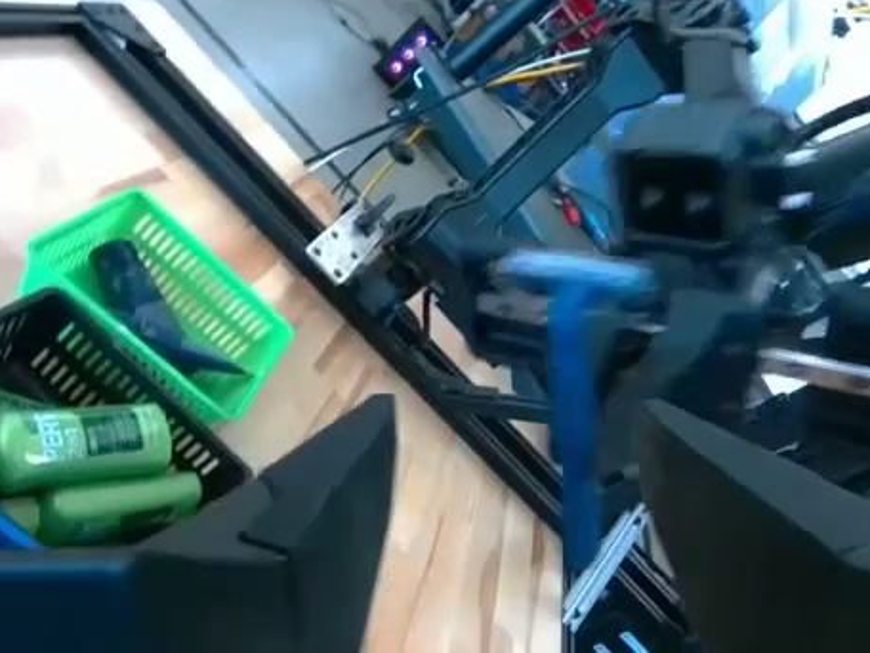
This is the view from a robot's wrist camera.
Which one are the fingertips closer to: the black basket at [33, 348] or the green basket at [224, 317]? Answer: The black basket
